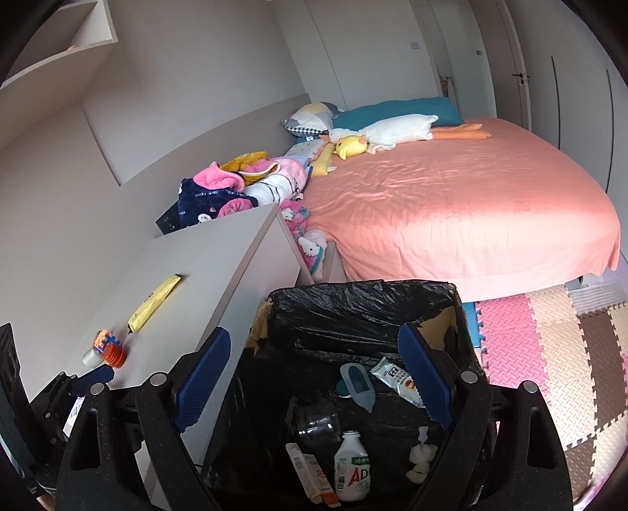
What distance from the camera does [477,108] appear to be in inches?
101.23

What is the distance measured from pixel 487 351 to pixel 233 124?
163.2cm

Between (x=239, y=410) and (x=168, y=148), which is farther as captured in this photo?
(x=168, y=148)

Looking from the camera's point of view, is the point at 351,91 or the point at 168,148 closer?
the point at 168,148

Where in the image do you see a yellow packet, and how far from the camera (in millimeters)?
(155,301), 352 millimeters

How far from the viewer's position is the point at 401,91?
215.6 centimetres

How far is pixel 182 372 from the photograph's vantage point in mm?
75

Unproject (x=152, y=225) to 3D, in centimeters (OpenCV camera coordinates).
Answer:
(-54.8, -13.4, 67.7)

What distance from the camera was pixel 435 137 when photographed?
1.258 m

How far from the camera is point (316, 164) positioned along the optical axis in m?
1.330

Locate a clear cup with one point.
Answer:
(318, 425)

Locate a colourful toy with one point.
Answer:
(108, 350)

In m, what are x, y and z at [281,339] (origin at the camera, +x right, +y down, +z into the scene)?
(-0.062, 0.139, 0.435)

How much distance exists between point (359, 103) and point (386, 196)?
2.176 metres

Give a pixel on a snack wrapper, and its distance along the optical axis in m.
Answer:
(397, 379), 0.402 m

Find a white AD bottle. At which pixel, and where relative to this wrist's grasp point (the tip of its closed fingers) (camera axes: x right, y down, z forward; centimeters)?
(352,468), offset (6.3, 30.2, 16.3)

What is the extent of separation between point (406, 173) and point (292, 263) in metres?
0.811

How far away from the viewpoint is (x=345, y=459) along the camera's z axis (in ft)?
1.012

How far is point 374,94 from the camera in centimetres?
225.0

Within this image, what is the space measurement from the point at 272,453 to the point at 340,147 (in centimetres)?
152.7

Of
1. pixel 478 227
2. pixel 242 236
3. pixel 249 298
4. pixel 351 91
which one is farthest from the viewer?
pixel 351 91

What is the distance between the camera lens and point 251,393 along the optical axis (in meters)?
0.335

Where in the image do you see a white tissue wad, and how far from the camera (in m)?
(420, 458), 0.269 m
